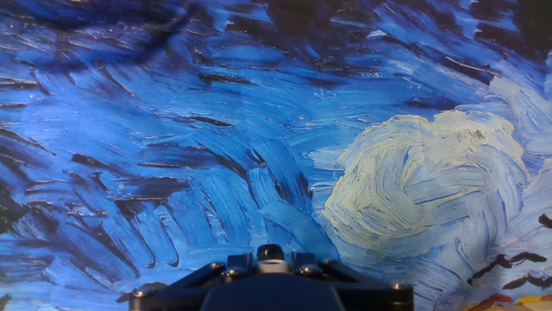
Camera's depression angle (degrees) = 86
